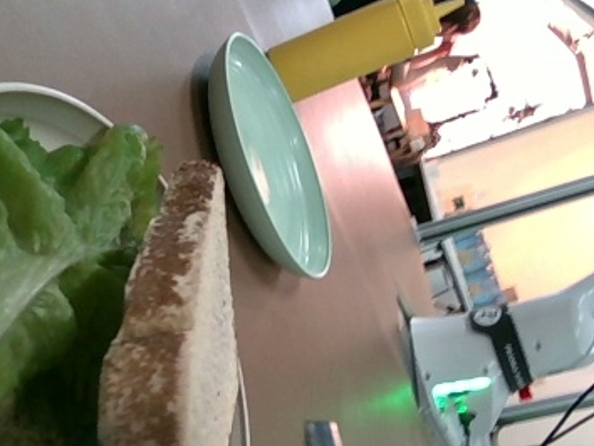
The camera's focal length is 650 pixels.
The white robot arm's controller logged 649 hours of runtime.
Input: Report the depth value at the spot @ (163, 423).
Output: I'd estimate 13.4 cm.
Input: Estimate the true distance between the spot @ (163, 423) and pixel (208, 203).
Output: 7.8 cm
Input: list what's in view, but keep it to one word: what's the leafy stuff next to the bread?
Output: Lettuce
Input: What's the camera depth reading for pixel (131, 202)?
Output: About 23.4 cm.
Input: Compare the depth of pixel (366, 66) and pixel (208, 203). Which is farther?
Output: Pixel (366, 66) is further away.
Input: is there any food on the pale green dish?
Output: No, the green dish is empty.
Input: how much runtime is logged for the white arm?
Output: 649 hours
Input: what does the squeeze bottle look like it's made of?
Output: It looks like it's made of plastic.
